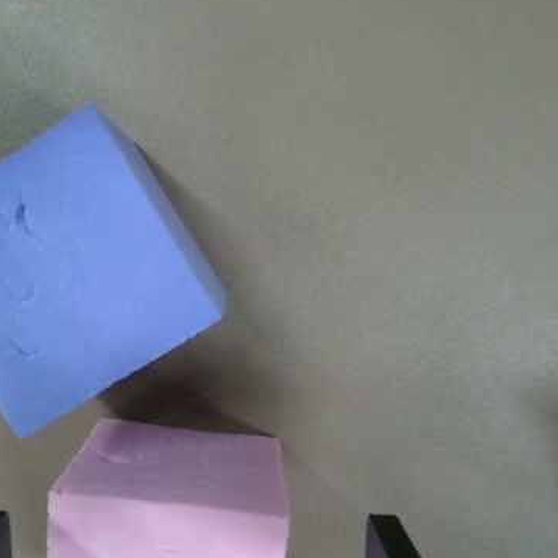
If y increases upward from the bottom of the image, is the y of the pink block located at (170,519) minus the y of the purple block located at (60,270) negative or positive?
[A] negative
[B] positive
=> [A] negative
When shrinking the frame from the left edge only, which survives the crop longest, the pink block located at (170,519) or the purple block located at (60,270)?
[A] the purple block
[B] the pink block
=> [B] the pink block
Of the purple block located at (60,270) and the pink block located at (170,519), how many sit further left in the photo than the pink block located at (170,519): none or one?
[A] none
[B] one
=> [B] one
